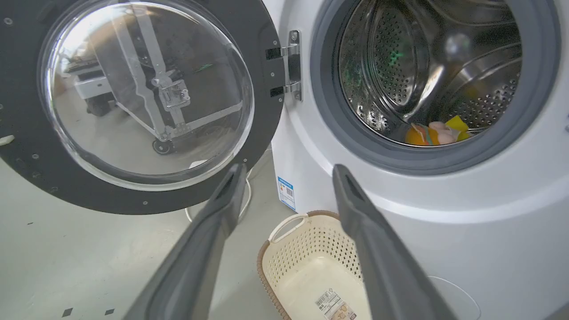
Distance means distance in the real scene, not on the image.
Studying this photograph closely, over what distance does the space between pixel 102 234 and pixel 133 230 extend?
0.364 feet

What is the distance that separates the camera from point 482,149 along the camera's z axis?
282 mm

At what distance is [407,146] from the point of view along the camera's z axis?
1.362 ft

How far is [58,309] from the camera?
0.538m

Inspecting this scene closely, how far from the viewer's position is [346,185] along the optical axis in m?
0.092

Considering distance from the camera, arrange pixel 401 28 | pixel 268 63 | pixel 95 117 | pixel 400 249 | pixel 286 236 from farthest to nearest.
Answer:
pixel 401 28 > pixel 286 236 > pixel 268 63 > pixel 95 117 > pixel 400 249

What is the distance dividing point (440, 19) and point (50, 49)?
0.769m

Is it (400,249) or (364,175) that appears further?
(364,175)

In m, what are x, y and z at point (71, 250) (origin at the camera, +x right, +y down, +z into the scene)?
(-0.712, 0.310, 0.696)

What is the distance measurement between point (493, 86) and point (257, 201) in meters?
0.758

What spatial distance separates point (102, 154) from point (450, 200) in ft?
1.793

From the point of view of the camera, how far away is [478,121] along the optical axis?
55.5 centimetres

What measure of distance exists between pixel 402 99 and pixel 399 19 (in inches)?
8.98

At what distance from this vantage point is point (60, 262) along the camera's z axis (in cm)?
65.9

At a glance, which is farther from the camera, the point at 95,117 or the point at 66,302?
the point at 66,302

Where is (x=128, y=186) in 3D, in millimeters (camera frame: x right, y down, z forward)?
(-235, 41, 325)

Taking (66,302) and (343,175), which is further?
(66,302)

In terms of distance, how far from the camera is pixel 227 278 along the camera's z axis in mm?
583

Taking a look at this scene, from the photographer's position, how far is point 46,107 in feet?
0.903

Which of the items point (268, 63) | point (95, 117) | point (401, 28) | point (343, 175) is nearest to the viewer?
point (343, 175)

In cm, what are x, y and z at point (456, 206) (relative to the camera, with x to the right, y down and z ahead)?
(27.4, 7.7, 33.7)

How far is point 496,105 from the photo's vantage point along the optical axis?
1.655 ft

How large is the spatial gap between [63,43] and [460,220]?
59.8 centimetres
